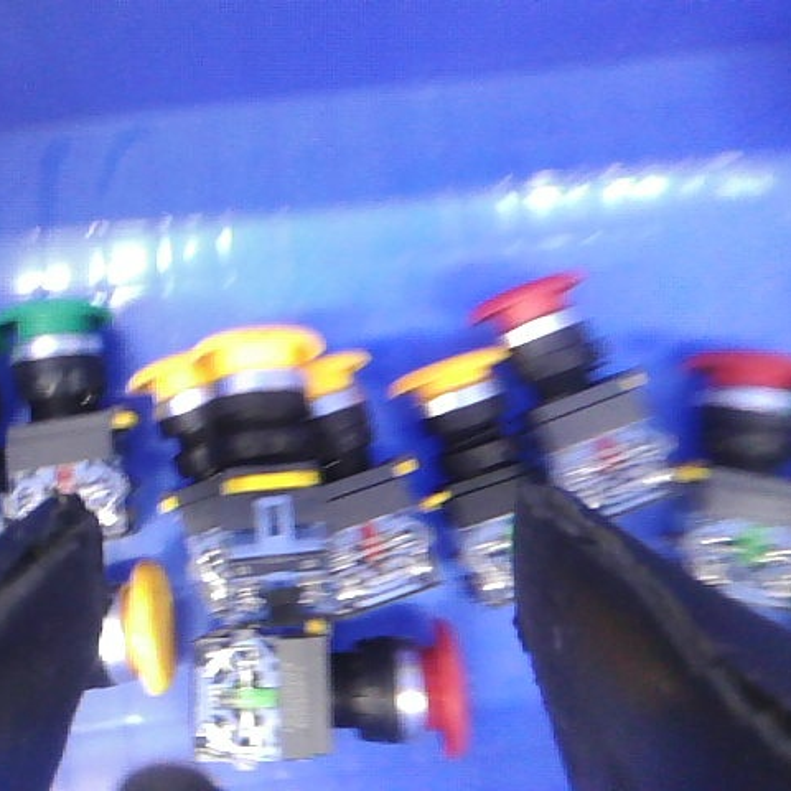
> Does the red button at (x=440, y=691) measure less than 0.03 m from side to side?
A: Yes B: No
A: Yes
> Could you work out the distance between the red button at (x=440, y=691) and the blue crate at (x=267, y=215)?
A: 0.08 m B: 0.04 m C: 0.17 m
C: 0.17 m
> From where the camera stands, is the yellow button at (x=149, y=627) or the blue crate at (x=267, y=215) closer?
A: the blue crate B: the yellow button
B: the yellow button
